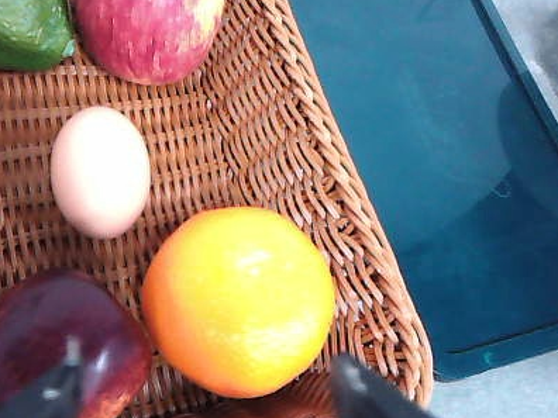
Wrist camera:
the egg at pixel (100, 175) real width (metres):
0.04
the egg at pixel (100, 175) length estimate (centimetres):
6
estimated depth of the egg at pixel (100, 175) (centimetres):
27
